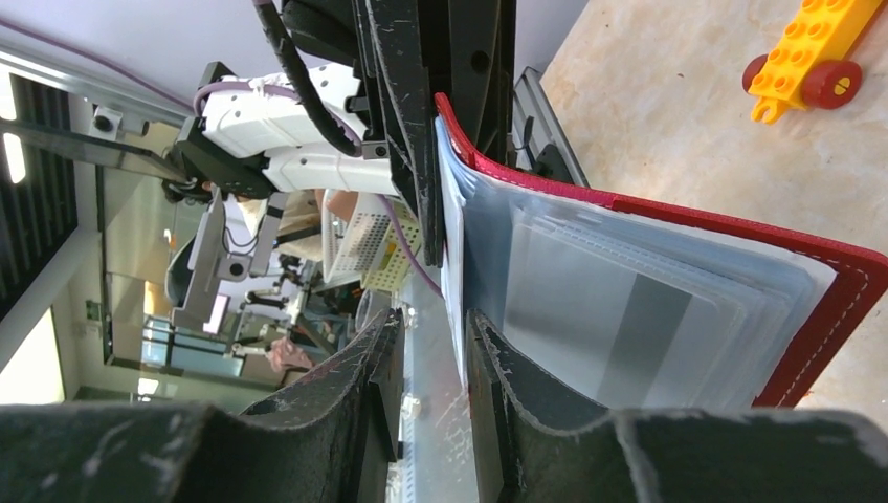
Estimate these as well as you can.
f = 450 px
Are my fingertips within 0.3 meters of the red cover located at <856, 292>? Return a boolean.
true
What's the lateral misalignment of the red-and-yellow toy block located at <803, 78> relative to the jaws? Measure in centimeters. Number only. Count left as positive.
-22
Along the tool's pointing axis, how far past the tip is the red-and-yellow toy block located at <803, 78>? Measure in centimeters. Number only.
17
